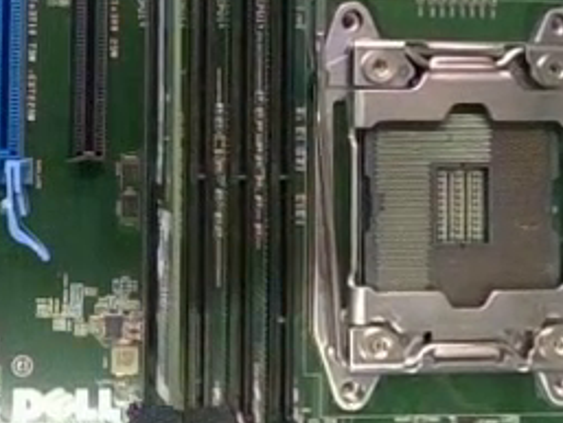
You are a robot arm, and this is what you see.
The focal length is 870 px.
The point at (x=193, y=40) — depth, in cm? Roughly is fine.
~22 centimeters

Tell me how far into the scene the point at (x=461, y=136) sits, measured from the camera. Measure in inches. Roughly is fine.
~9 inches

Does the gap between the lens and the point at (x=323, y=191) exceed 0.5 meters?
nope

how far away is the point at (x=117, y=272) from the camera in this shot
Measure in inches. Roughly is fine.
~8 inches

